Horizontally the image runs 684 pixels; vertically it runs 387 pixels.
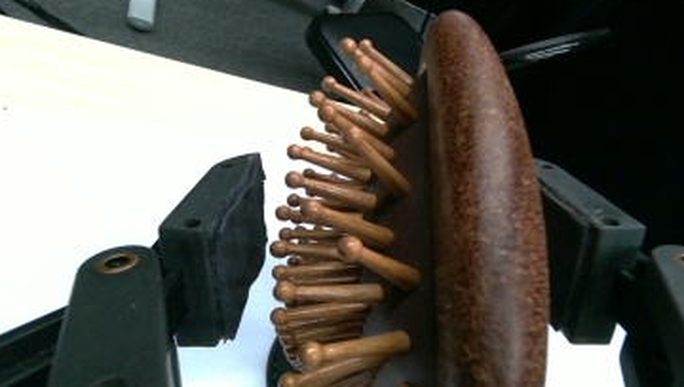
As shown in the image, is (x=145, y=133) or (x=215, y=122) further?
(x=215, y=122)

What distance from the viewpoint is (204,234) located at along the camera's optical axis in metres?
0.076

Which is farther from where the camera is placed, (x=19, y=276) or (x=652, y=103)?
(x=652, y=103)

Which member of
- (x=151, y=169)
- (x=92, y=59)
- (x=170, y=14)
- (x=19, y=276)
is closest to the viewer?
(x=19, y=276)

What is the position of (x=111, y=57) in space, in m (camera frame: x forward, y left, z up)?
(0.319, 0.177, 0.105)

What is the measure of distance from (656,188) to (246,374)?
3.745 ft

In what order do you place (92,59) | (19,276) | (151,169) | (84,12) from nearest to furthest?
(19,276), (151,169), (92,59), (84,12)

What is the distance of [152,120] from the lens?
306 mm

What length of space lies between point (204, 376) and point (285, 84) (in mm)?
1293

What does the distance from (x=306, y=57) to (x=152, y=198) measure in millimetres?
1406

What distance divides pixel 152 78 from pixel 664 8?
1271 mm

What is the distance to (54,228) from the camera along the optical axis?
8.55 inches

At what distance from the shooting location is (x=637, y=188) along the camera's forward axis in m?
1.031

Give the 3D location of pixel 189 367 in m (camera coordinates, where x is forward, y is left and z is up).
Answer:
(0.215, 0.078, -0.089)

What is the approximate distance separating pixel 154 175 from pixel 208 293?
0.208 meters

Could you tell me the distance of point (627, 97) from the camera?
3.521 feet

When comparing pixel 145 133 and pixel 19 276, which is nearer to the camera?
pixel 19 276

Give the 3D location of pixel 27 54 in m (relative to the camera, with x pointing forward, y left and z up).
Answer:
(0.286, 0.215, 0.096)

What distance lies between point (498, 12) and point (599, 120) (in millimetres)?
451

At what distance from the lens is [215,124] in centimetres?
33.4

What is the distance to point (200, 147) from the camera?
29.3 cm

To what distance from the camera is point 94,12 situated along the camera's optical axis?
115.9 cm

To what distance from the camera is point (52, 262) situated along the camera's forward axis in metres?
0.209
